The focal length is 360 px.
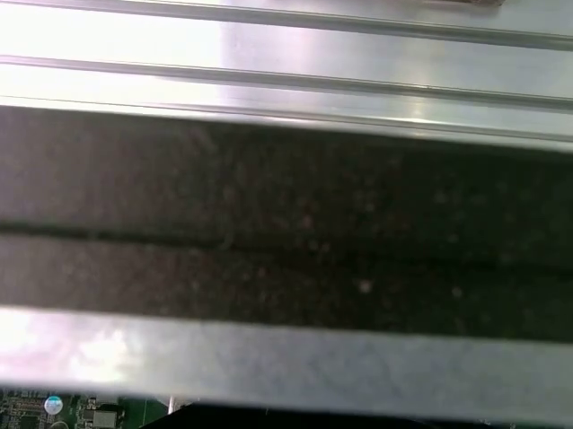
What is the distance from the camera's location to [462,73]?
0.211 metres

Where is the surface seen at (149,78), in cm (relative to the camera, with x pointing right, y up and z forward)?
(-8.0, 8.0, 20.8)

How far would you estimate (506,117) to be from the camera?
21.0 cm

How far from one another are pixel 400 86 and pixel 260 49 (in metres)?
0.086

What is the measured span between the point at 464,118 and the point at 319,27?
0.102 m

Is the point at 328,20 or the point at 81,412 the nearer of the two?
the point at 81,412

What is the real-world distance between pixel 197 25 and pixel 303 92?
0.247 ft

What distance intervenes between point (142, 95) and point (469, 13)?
20.2cm

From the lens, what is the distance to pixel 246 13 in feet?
0.694

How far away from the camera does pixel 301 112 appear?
20.8 cm

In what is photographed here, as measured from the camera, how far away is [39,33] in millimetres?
209

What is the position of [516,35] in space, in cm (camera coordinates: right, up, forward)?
(13.9, 10.8, 21.3)

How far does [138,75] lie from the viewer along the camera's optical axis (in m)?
0.208

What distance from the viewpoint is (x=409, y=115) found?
0.685 feet

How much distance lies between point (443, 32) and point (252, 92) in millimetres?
120

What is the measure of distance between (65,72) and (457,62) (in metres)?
0.232

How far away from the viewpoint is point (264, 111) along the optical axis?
208 mm

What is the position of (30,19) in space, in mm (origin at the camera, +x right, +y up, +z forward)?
(-151, 115, 209)

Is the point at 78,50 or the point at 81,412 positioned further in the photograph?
the point at 78,50

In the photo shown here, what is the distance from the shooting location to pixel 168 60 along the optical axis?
0.208 m
